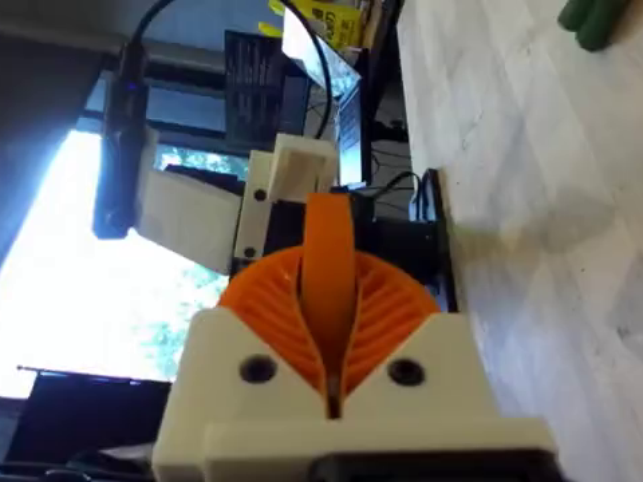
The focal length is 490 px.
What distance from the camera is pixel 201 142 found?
2710 mm

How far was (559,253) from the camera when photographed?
304mm

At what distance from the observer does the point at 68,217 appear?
2.336m

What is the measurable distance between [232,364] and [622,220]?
230 millimetres

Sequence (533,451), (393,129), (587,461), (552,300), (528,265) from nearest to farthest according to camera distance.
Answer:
(533,451), (587,461), (552,300), (528,265), (393,129)

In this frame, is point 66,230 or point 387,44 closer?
point 387,44

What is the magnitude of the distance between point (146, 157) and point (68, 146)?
248.8 cm

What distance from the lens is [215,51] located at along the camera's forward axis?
258.8cm

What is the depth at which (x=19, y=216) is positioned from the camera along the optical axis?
7.328 ft

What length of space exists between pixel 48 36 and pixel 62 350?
1.799 m

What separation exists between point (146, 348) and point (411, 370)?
7.226 ft

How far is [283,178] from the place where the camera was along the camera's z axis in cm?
28.2

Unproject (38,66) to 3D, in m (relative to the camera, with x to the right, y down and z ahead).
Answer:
(-1.552, -0.959, 2.647)

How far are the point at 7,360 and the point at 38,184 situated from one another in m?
0.844

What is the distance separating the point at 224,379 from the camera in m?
0.109

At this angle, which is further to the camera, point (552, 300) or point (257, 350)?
point (552, 300)

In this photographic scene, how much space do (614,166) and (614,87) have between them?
0.046 meters

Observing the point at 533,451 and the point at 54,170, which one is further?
the point at 54,170

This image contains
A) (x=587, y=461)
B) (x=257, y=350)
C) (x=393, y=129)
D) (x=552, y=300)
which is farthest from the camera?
(x=393, y=129)

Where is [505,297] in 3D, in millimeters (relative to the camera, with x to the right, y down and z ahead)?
(134, 42, 359)

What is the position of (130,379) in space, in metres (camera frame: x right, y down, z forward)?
(-0.730, 0.530, 1.871)

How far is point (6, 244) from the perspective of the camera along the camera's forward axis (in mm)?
2160

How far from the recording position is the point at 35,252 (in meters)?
2.213
